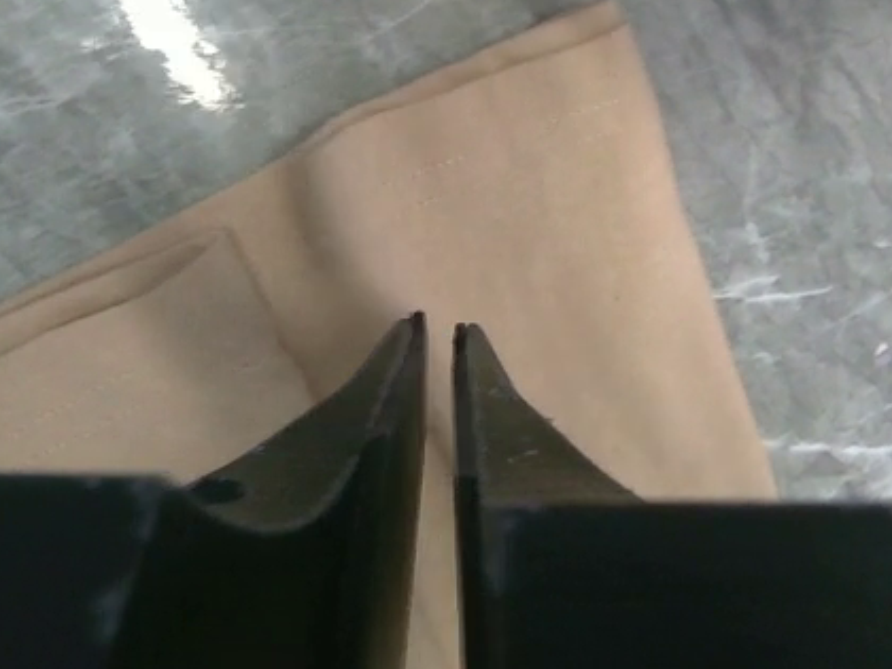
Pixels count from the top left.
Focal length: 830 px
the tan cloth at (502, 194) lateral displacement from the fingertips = right 1.2 cm
